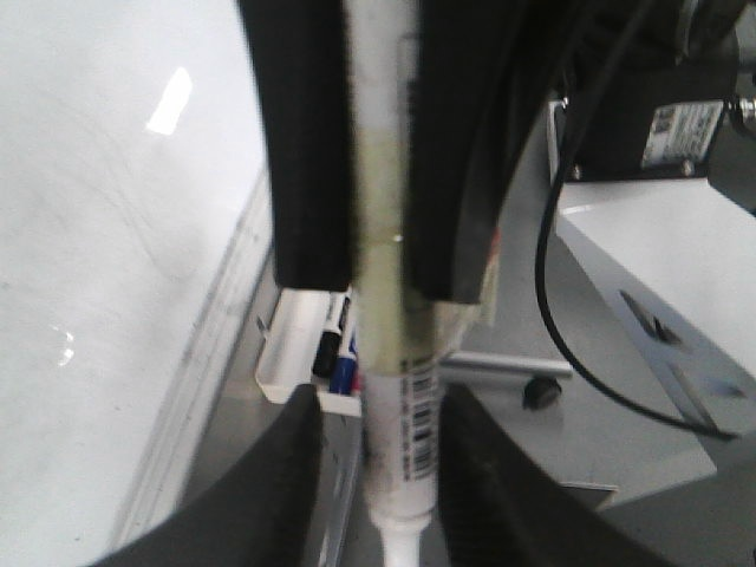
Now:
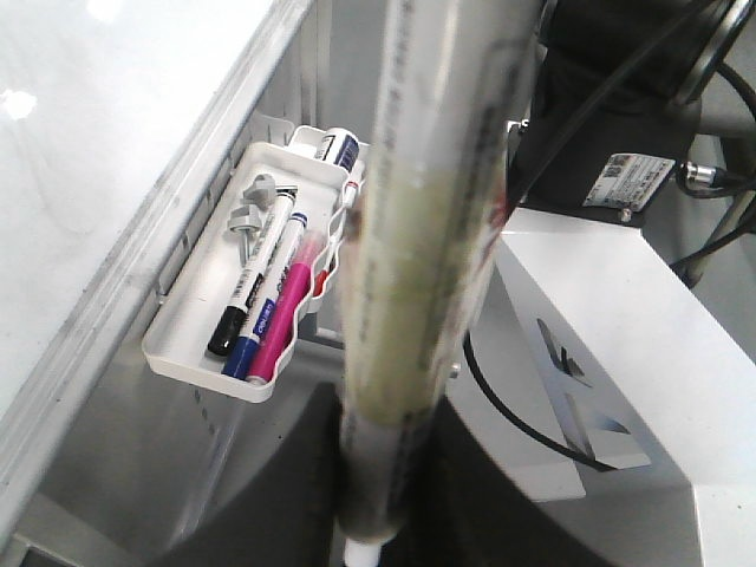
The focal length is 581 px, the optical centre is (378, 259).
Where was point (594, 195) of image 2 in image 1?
[650, 154]
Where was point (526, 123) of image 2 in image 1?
[567, 100]
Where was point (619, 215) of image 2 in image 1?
[681, 169]
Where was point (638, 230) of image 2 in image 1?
[705, 180]
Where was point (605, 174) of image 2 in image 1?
[654, 131]
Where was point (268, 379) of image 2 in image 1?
hidden
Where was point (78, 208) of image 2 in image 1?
[178, 258]
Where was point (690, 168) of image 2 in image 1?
[745, 106]
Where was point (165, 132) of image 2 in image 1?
[238, 183]
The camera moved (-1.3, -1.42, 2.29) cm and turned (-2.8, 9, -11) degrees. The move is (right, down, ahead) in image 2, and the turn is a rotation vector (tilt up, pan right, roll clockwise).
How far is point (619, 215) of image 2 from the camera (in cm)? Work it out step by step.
In image 1: (681, 169)
Lens distortion: small
Without the rotation = (681, 169) rotated by (2.8, -9, 11) degrees = (588, 195)
Disparity in x = 588 - 619 = -31 px
Pixels from centre = 588 - 378 = 210 px
Depth = (focal length * move right - pixels from centre * move ahead) / disparity = (581 * (-1.3) - 210 * 2.29) / (-31) = (-755.3 - 480.9) / (-31) = -1236.2 / (-31) = 39.9 cm
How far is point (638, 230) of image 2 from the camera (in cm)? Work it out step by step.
In image 1: (705, 180)
Lens distortion: small
Without the rotation = (705, 180) rotated by (2.8, -9, 11) degrees = (606, 209)
Disparity in x = 606 - 638 = -32 px
Pixels from centre = 606 - 378 = 228 px
Depth = (focal length * move right - pixels from centre * move ahead) / disparity = (581 * (-1.3) - 228 * 2.29) / (-32) = (-755.3 - 522.12) / (-32) = -1277.42 / (-32) = 39.9 cm
